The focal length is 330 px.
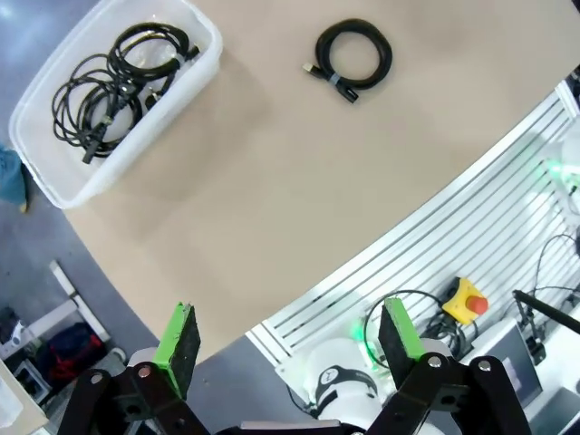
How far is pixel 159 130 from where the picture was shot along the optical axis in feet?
1.52

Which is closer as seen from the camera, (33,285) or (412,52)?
(412,52)

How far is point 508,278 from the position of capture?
683mm

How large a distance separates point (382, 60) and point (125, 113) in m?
0.42

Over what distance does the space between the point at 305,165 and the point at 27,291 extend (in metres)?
1.88

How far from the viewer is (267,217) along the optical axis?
0.51 meters

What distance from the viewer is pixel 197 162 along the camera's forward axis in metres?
0.49

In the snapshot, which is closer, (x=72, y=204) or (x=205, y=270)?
(x=72, y=204)

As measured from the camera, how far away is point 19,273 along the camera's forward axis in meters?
1.44

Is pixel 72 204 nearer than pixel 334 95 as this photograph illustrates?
Yes

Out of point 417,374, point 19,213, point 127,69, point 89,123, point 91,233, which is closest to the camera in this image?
point 417,374

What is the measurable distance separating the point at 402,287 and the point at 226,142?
475 millimetres

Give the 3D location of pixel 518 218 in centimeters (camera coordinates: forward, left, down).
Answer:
(65.9, -55.6, -1.3)

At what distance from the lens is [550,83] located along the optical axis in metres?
0.47

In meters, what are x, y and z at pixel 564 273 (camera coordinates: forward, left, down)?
(0.682, -0.773, 0.137)

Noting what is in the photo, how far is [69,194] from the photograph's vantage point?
0.42m

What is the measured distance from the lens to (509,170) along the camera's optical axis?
64.2cm

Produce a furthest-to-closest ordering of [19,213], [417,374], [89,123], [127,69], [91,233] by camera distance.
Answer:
[19,213], [91,233], [89,123], [127,69], [417,374]

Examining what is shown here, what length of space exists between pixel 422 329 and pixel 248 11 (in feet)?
2.44

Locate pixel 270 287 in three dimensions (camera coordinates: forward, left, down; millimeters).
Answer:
(524, 29, 103)

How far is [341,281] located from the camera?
676mm

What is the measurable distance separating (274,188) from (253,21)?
0.28 metres

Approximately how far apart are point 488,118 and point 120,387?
24.31 inches
